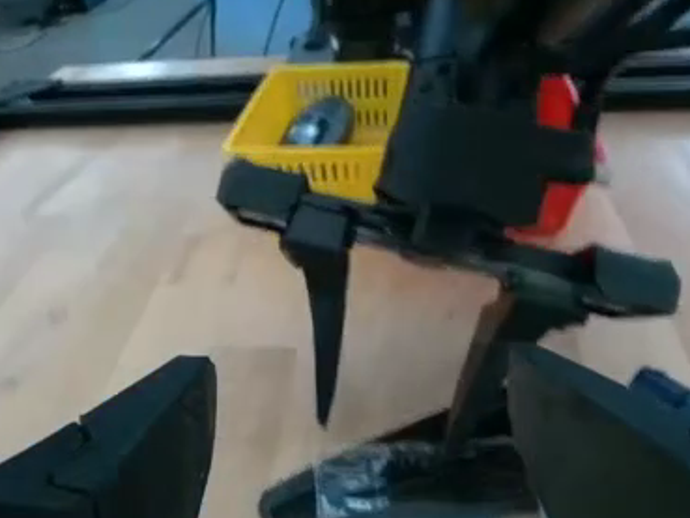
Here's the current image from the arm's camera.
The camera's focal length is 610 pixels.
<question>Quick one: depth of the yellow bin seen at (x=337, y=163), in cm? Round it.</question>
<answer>About 37 centimetres.</answer>
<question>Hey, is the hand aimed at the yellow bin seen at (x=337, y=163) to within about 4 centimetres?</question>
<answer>Yep</answer>
